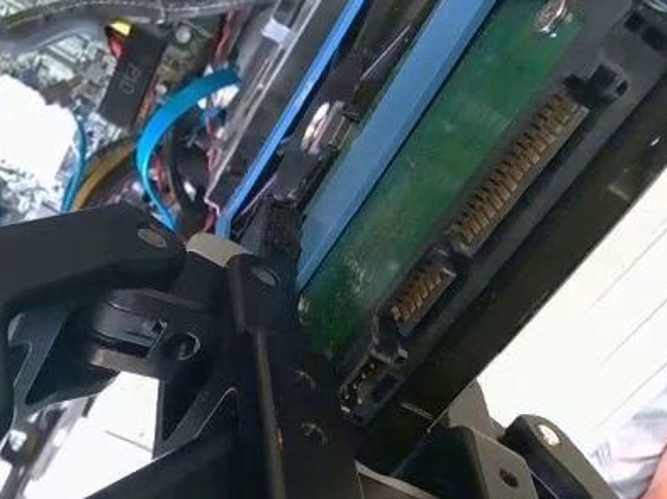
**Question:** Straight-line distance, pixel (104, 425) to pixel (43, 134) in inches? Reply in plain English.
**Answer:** Straight-line distance, pixel (104, 425) to pixel (43, 134): 6.5 inches.

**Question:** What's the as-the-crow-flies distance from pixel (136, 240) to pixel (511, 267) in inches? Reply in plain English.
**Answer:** The actual distance between pixel (136, 240) and pixel (511, 267) is close to 2.2 inches.

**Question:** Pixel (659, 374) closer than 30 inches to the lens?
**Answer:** yep

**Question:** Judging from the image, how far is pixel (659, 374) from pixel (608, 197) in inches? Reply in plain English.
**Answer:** The 3D distance between pixel (659, 374) and pixel (608, 197) comes to 17.6 inches.

